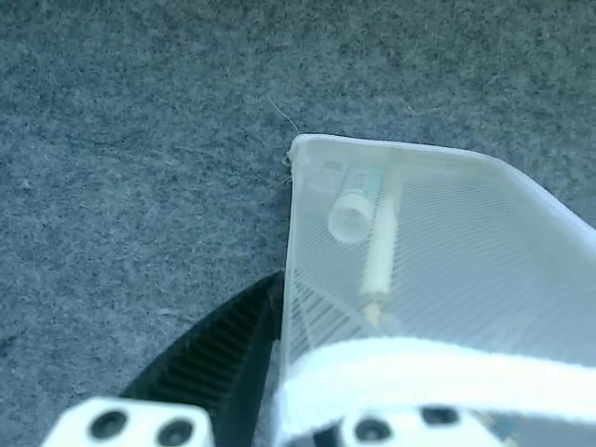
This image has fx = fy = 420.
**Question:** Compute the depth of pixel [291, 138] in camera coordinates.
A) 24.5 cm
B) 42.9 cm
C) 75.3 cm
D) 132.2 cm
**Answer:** A)

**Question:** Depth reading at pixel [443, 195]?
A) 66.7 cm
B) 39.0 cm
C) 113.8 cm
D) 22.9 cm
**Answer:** D)

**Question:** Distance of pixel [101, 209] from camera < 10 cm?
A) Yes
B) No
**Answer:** B)

